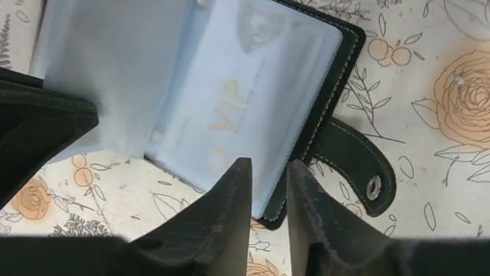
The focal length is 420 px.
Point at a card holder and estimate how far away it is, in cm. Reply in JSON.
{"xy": [208, 65], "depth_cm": 20.0}
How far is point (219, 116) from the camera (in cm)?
20.2
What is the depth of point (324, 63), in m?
0.185
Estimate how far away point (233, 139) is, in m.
0.201
